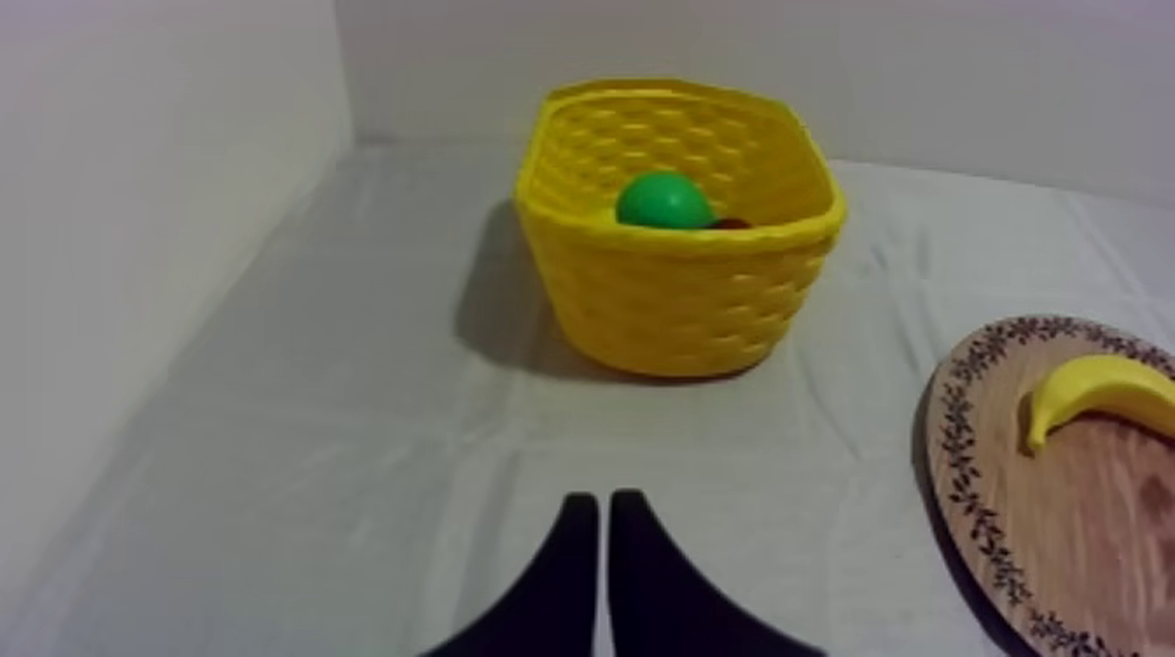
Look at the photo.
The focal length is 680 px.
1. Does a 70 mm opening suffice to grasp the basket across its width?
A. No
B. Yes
A
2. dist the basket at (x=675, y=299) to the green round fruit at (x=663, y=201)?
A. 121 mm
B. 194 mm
A
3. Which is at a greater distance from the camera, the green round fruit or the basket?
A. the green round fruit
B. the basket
A
